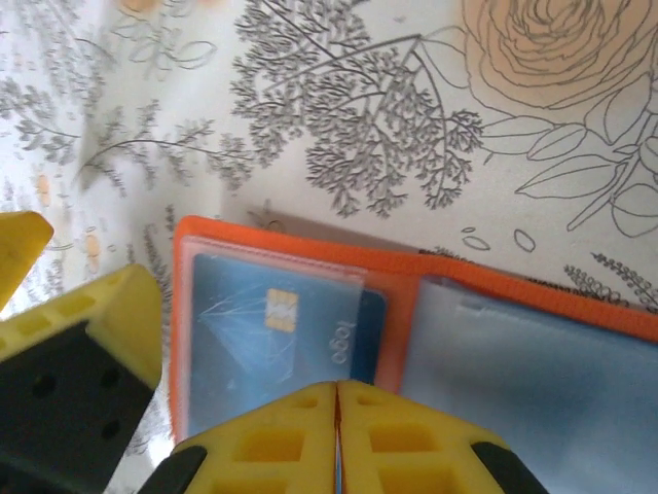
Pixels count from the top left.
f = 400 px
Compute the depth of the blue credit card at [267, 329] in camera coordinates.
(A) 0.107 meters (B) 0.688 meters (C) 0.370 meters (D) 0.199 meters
(A) 0.107 meters

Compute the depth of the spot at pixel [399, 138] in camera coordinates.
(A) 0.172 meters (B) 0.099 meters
(B) 0.099 meters

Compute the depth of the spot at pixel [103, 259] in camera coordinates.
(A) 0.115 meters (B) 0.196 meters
(B) 0.196 meters

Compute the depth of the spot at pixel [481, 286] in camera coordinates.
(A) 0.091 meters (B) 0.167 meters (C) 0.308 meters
(A) 0.091 meters

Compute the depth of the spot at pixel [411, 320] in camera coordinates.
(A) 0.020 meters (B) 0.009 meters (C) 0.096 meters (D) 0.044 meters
(C) 0.096 meters

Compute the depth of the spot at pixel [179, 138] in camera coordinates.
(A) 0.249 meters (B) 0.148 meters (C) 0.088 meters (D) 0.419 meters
(B) 0.148 meters

